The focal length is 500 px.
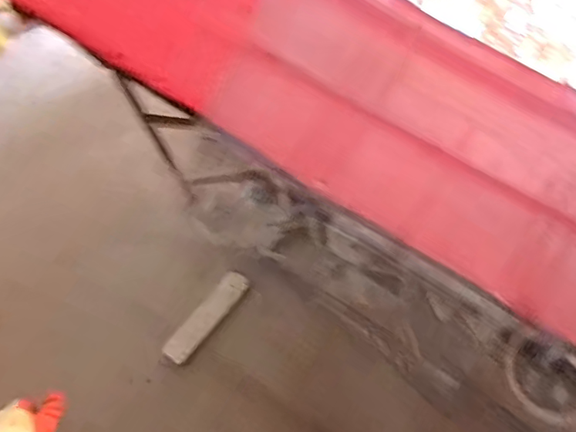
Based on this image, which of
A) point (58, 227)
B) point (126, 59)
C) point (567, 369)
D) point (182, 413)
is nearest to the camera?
point (567, 369)

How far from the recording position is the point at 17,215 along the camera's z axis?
212.1cm

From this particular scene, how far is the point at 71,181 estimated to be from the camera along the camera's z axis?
215.5 cm

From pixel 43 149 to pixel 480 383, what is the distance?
1946 mm

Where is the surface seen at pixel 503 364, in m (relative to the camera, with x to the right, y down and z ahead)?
(0.617, 0.426, 1.368)

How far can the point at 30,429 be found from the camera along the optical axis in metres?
0.68

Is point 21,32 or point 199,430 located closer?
point 199,430

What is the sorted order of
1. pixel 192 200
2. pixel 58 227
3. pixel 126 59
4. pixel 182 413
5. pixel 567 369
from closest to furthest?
1. pixel 567 369
2. pixel 126 59
3. pixel 182 413
4. pixel 192 200
5. pixel 58 227

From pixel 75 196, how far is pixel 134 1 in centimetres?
102.6

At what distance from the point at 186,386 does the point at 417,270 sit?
82.9cm

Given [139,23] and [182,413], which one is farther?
[182,413]

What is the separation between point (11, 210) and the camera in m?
2.13

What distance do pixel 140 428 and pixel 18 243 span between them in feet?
3.20

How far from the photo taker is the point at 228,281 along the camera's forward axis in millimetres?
1681

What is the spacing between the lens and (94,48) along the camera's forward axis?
132.4cm

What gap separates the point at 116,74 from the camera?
4.581ft

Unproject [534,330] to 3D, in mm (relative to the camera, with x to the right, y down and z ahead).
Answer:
(665, 309, 1286)

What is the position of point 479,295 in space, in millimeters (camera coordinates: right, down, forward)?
(535, 222, 1347)

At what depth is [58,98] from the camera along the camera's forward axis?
7.245ft

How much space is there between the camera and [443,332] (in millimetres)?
1452

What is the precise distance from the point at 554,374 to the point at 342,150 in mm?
1606

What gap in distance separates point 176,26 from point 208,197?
1.914 feet

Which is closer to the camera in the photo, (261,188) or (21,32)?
(261,188)
